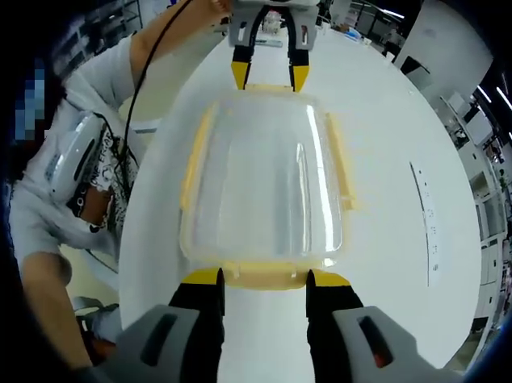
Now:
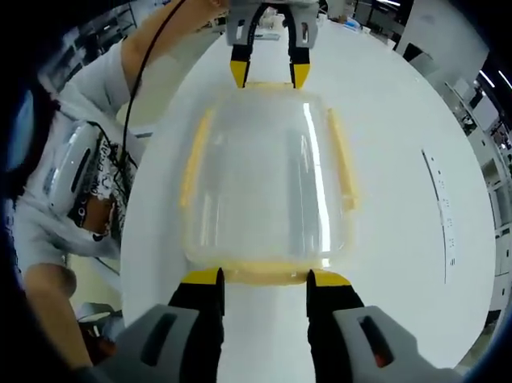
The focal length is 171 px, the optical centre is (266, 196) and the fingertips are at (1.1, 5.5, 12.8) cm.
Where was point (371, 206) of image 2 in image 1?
[365, 210]
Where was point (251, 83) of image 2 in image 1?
[251, 85]
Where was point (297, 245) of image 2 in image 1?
[296, 245]
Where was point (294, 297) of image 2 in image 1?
[292, 298]
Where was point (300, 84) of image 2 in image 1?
[299, 87]
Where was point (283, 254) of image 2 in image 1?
[282, 254]
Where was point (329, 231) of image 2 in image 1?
[327, 232]
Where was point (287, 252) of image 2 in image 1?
[287, 252]
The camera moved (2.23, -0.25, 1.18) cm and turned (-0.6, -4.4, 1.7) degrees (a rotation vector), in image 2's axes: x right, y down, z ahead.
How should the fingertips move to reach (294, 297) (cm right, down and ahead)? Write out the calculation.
Same point in image 1: (292, 298)
Lens distortion: too large to triangulate
Estimated depth: about 16.4 cm
Right of the camera: about 3.1 cm
Down from the camera: about 11.3 cm
From the fingertips = (right, down, depth) - fingertips = (3.1, 11.3, 16.4) - (1.1, 5.5, 12.8) = (2.0, 5.8, 3.6) cm
Between the fingers? no
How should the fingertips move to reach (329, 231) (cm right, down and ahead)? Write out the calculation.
Same point in image 1: (327, 232)
Lens distortion: too large to triangulate
Estimated depth: about 19.0 cm
Right of the camera: about 7.4 cm
Down from the camera: about 4.2 cm
From the fingertips = (right, down, depth) - fingertips = (7.4, 4.2, 19.0) - (1.1, 5.5, 12.8) = (6.3, -1.3, 6.2) cm
Between the fingers? no
